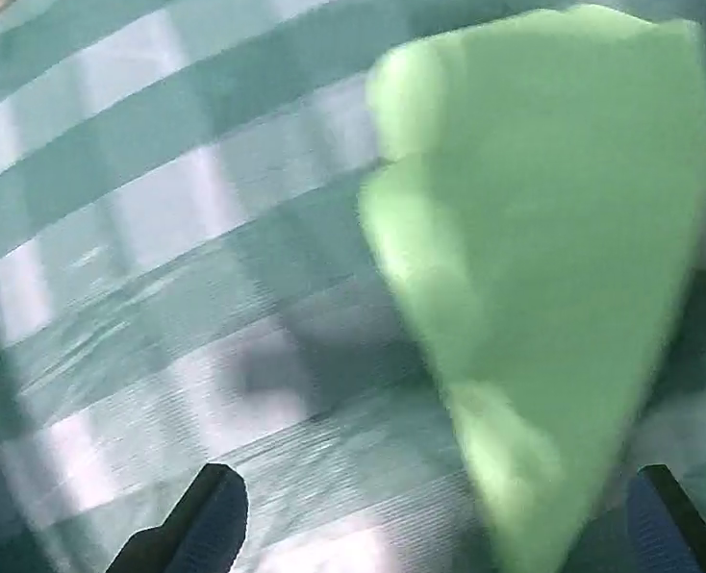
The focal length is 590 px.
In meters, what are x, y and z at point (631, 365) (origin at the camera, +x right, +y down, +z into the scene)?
(0.071, 0.020, 0.139)

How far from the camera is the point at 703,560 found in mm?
71

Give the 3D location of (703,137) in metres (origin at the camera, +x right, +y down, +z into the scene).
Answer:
(0.093, -0.042, 0.135)

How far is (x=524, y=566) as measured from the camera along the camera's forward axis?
14.6 cm

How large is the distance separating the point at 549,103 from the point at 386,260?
2.60 inches

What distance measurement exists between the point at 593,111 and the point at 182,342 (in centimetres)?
13.6

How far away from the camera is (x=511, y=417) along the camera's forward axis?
0.490 feet

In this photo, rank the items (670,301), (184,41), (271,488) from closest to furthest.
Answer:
(670,301) < (271,488) < (184,41)

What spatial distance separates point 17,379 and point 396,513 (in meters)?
0.13

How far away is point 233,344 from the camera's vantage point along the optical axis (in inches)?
6.47

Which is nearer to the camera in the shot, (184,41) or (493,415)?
(493,415)

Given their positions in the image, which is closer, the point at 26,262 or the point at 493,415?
the point at 493,415

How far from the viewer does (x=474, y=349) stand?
0.507ft

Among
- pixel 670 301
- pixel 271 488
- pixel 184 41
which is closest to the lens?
pixel 670 301

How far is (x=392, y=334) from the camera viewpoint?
16.0cm

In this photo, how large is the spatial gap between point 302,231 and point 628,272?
90 mm

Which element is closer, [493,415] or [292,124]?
[493,415]

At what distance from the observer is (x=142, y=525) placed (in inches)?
6.30

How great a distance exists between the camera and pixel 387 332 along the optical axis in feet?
0.53

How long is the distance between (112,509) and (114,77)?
0.14 m

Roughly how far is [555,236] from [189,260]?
0.340 feet

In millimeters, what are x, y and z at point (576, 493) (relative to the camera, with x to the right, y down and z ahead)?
(59, 56, 142)

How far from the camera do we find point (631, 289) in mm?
139
